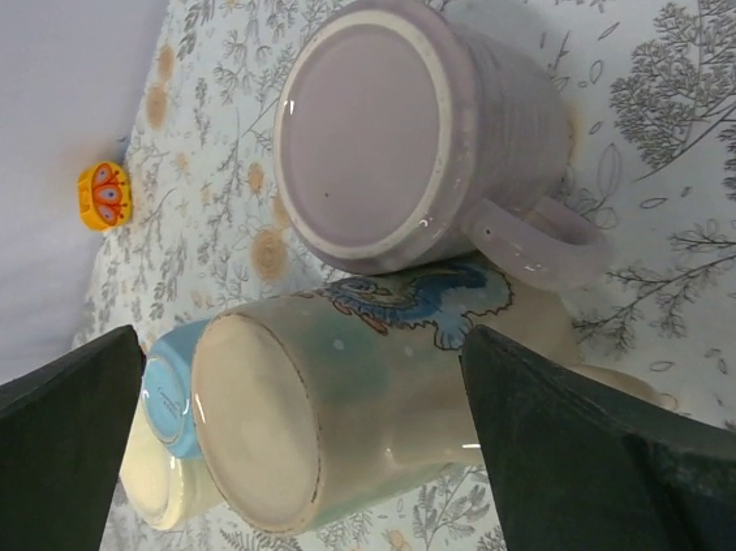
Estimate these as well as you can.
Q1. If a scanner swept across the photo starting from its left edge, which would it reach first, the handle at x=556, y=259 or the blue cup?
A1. The blue cup.

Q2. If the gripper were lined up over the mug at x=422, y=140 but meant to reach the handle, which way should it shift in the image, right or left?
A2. Right.

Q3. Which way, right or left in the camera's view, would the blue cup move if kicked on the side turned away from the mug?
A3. Right.

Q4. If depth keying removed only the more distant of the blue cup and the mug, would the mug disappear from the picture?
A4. No.

